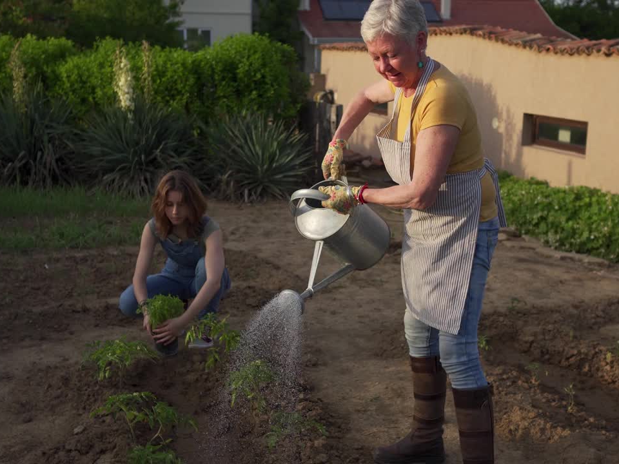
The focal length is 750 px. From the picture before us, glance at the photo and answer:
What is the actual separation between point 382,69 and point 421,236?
67 centimetres

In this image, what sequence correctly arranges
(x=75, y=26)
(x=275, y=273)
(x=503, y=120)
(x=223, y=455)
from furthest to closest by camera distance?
(x=75, y=26) > (x=503, y=120) > (x=275, y=273) > (x=223, y=455)

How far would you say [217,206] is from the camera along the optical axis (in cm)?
958

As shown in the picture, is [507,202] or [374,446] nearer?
[374,446]

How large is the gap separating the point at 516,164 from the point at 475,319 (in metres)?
8.05

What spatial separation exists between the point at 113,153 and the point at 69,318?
468 centimetres

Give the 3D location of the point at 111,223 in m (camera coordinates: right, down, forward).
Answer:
(-2.16, -0.09, 8.23)

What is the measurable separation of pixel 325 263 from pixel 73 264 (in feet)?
7.42

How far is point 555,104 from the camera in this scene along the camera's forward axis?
9704mm

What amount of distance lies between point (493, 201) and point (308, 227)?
0.88 meters

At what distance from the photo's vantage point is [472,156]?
282cm

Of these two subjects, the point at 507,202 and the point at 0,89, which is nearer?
the point at 507,202

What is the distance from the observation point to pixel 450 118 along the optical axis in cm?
265

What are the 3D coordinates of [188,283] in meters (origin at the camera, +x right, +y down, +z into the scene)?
(-0.75, 0.32, 4.71)

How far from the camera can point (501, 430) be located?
11.9 feet

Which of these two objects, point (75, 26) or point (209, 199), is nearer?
point (209, 199)

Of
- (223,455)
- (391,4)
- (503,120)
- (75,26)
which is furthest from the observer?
(75,26)

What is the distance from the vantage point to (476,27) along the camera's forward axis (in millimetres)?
11769

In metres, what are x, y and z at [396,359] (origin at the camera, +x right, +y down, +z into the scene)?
(0.53, 0.78, 4.57)

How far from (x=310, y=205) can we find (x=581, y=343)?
2260 millimetres

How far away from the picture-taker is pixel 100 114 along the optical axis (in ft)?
35.4

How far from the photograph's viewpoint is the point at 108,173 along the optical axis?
9773 mm

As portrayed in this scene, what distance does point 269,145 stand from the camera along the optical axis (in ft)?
32.2
